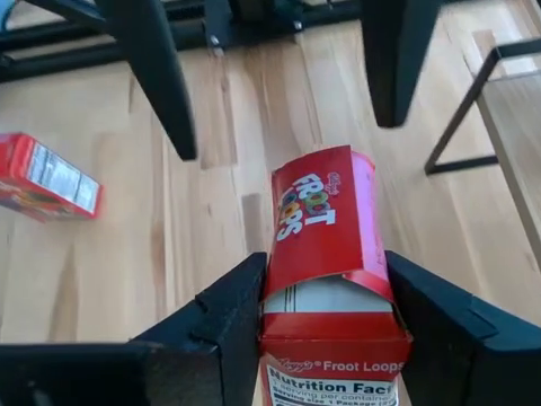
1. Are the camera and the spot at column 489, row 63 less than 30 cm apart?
yep
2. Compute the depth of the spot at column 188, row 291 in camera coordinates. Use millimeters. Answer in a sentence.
The camera sees the spot at column 188, row 291 at a depth of 381 mm.
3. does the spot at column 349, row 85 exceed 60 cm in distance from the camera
nope
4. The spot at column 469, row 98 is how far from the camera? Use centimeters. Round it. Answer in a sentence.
From the lens, the spot at column 469, row 98 is about 27 cm away.
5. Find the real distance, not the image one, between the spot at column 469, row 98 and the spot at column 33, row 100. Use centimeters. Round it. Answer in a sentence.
distance from the spot at column 469, row 98 to the spot at column 33, row 100 is roughly 52 cm
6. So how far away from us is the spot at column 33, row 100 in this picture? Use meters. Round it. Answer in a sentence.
The spot at column 33, row 100 has a depth from the camera of 0.50 m.
